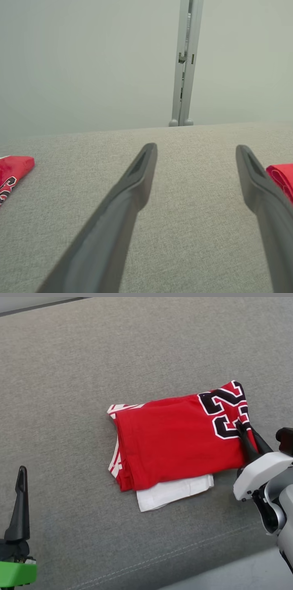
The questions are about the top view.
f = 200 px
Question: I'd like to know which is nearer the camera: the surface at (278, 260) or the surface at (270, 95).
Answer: The surface at (278, 260) is nearer.

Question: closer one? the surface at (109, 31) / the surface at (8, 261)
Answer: The surface at (8, 261) is nearer.

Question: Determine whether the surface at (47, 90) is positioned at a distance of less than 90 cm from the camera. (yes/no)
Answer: Yes

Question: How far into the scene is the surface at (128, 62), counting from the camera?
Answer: Estimated at 68.8 cm.

